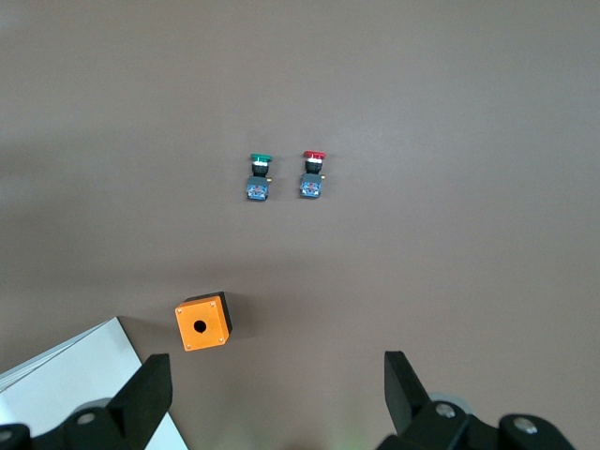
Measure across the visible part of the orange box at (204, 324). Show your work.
True span ≈ 8.6 cm
Endpoints: (198, 297), (209, 346)
Span in the image = √((209 - 198)² + (346 - 297)²) = 50 px
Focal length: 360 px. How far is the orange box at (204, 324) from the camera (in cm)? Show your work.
Distance from the camera = focal length × true span / span in the image = 360 × 8.6 / 50 = 61.9 cm
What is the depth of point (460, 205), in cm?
64.8
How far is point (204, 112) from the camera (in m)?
0.642
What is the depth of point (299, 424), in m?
0.699
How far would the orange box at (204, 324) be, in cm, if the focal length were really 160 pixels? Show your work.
Distance from the camera = focal length × true span / span in the image = 160 × 8.6 / 50 = 27.5 cm
